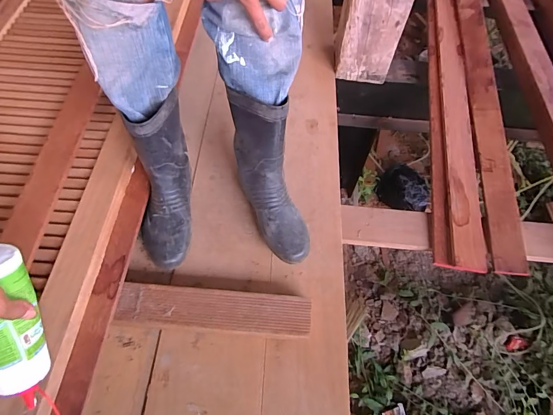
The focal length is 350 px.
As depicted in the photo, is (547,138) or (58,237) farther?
(547,138)

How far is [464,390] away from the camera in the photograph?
1474 millimetres

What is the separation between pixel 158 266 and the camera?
690 mm

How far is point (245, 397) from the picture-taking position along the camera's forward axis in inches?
23.04

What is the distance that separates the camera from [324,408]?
57.8cm

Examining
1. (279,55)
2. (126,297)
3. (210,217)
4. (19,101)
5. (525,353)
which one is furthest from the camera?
(525,353)

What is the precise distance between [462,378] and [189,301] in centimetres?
142.0

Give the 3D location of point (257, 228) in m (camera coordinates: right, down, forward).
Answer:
(-0.041, 0.046, 0.742)

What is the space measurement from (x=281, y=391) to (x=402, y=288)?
1.208m

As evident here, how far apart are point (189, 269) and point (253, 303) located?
16.0cm

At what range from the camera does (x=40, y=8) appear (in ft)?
3.374

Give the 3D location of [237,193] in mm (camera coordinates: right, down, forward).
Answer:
(-90, -33, 792)

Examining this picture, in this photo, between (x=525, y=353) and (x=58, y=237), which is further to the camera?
(x=525, y=353)

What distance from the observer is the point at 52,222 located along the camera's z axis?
632 millimetres

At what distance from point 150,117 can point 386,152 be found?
5.980ft

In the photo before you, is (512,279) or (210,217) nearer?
(210,217)

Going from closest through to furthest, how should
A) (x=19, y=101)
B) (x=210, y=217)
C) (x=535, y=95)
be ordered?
(x=210, y=217) < (x=19, y=101) < (x=535, y=95)

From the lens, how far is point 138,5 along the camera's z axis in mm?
450

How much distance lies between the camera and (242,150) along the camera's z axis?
66.8cm

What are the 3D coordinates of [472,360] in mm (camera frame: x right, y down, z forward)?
(879, 689, 1551)

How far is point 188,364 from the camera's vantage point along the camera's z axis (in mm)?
608

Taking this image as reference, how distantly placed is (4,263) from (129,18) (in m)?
0.335

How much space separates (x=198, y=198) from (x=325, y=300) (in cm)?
34.7
